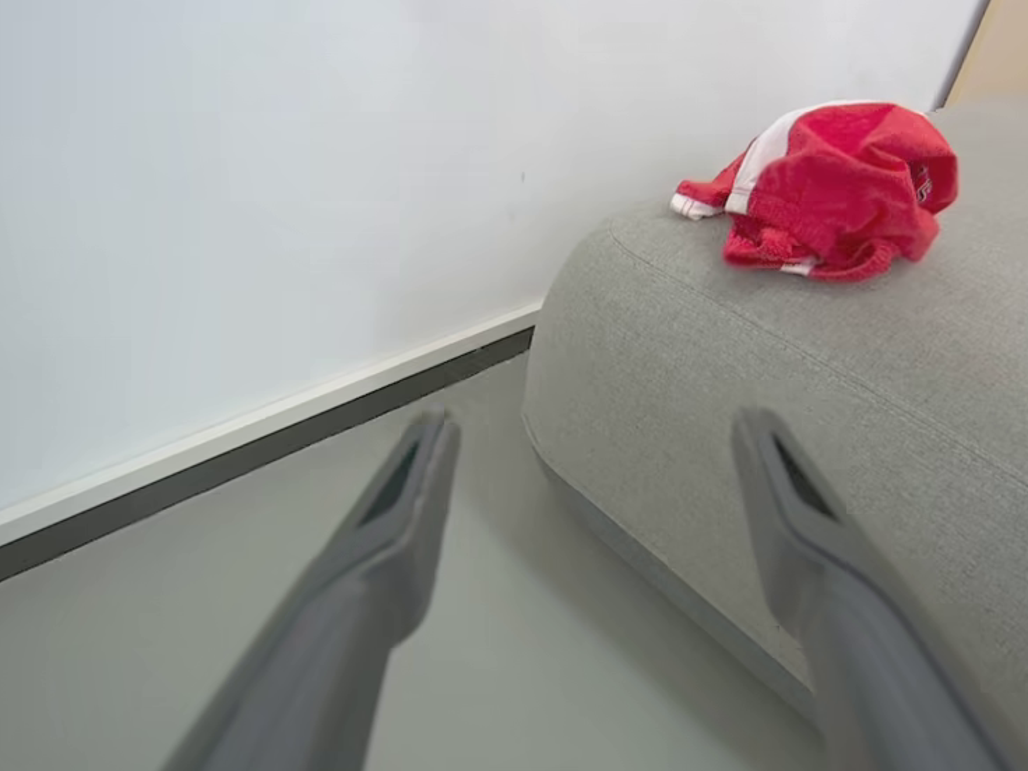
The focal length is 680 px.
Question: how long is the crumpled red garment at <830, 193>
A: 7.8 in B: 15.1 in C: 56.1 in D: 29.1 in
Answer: A: 7.8 in

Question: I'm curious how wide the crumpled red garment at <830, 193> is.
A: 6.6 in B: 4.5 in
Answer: B: 4.5 in

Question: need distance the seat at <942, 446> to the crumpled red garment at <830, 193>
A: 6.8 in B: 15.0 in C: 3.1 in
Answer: A: 6.8 in

